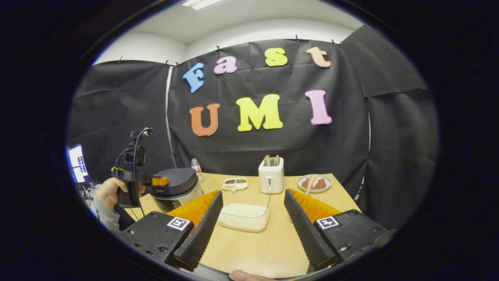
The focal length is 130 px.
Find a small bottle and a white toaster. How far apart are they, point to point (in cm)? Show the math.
Small bottle: at (195, 164), depth ≈ 78.6 cm
White toaster: at (271, 173), depth ≈ 60.1 cm
Offset across the image ≈ 47.9 cm
Depth offset = 78.6 − 60.1 = 18.5 cm
Distance = √(offset across the image² + depth offset²) = √(47.9² + 18.5²) = 51.3 cm
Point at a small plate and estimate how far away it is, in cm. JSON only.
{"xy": [304, 178], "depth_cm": 72.3}
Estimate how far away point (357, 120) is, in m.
0.720
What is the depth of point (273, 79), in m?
0.906
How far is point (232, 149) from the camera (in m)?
1.024
